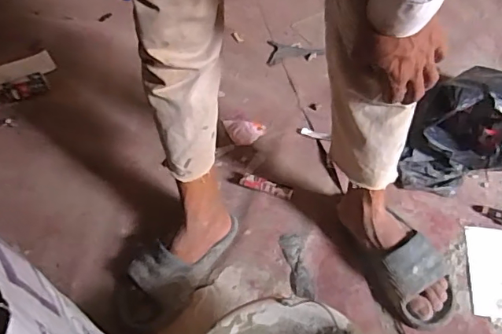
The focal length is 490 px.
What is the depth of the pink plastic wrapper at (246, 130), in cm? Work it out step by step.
Edge pixels: (223, 129), (266, 129)
Real size ≈ 10.1 cm
Size in pixels = 266 − 223 = 43 px
Depth = focal length × real size ÷ size in pixels = 490 × 10.1 ÷ 43 = 115.1 cm
